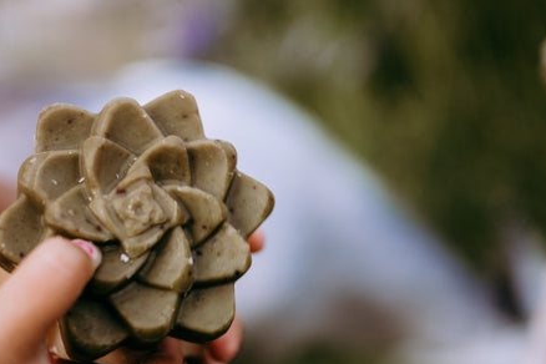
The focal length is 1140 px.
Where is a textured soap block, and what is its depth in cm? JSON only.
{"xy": [138, 221], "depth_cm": 26.5}
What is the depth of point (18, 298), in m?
0.25
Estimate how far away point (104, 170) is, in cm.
27.4
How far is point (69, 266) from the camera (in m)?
0.25
